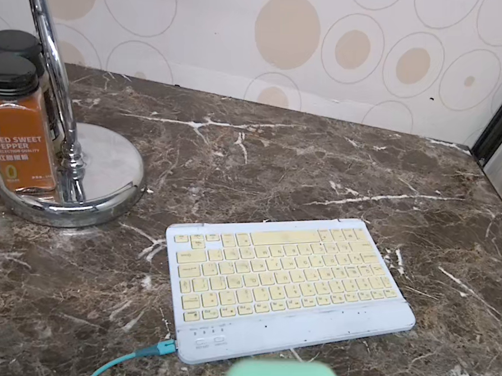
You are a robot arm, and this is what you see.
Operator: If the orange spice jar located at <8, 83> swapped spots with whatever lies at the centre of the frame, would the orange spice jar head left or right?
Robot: right
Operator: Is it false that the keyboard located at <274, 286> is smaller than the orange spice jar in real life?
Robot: yes
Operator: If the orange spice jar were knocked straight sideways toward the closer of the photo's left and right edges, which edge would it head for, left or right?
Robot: left
